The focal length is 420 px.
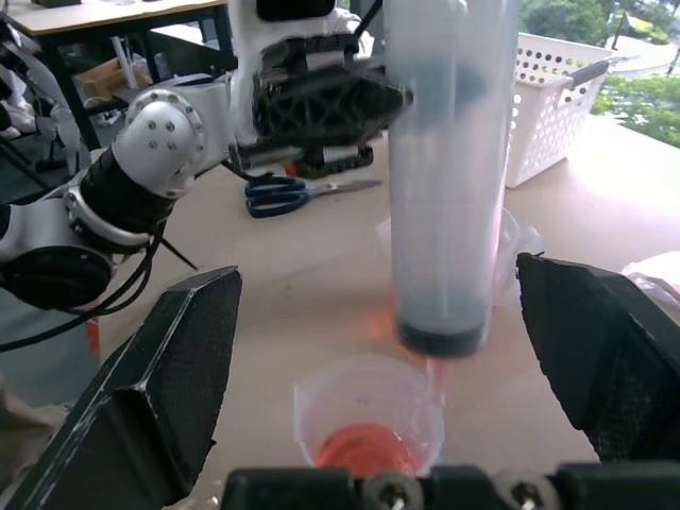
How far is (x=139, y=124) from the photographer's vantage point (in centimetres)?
25.5

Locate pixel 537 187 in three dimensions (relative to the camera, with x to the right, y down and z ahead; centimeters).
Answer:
(24.6, -7.9, 49.0)

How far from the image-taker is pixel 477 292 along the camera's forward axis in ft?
0.926

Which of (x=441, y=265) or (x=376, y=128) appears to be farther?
(x=441, y=265)

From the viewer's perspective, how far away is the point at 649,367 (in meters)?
0.060

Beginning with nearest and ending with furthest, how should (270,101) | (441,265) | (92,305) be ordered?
1. (270,101)
2. (441,265)
3. (92,305)

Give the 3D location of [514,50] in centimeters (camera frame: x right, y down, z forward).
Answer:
(9.1, -10.0, 20.2)

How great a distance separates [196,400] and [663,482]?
0.067 metres

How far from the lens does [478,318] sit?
0.979ft

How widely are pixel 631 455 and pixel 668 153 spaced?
2.023ft

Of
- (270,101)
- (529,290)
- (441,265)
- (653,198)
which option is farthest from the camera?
(653,198)

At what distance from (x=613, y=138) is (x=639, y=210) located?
170mm

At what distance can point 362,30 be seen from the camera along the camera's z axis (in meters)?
0.204

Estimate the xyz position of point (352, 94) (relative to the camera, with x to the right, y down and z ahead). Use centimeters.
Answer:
(1.0, -6.8, 17.7)

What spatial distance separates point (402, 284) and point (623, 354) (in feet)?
0.758

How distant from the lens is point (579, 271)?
0.078m

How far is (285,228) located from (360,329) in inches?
6.49

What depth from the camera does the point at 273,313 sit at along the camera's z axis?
0.372 metres

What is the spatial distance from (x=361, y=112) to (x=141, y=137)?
0.150 metres

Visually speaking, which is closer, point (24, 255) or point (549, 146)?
point (24, 255)

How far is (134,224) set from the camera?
29.6cm

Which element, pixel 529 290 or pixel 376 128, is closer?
pixel 529 290

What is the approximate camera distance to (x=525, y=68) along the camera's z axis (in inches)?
22.12
